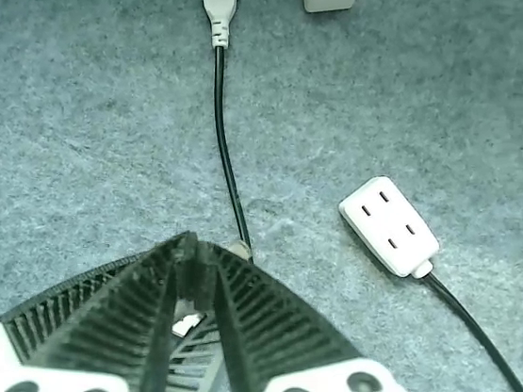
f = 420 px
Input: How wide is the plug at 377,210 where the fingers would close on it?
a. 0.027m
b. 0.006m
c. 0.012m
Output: a
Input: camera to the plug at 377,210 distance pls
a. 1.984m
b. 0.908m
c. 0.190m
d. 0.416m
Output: c
